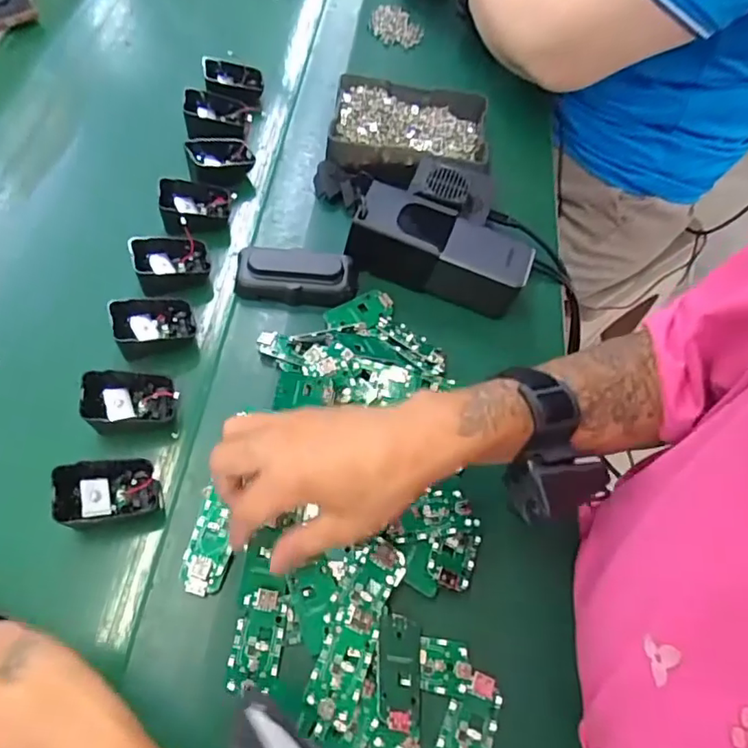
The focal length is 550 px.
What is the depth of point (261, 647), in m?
0.35
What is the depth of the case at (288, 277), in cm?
49.4
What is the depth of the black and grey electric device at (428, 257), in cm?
48.9
